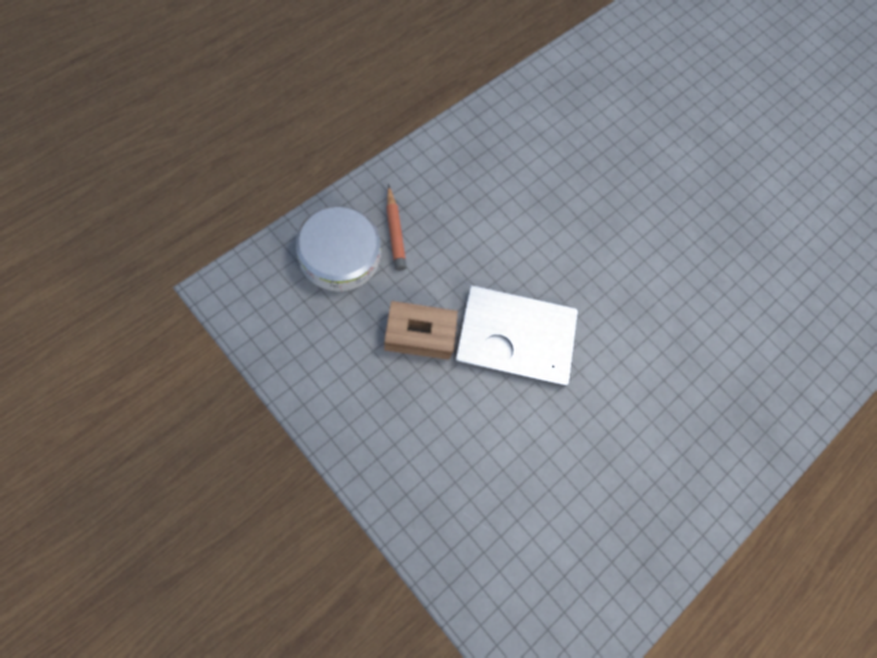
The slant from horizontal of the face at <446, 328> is 0°.
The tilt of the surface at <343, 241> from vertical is 90°.
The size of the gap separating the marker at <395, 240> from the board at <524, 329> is 7.0cm.
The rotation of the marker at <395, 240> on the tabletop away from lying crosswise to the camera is 81°.
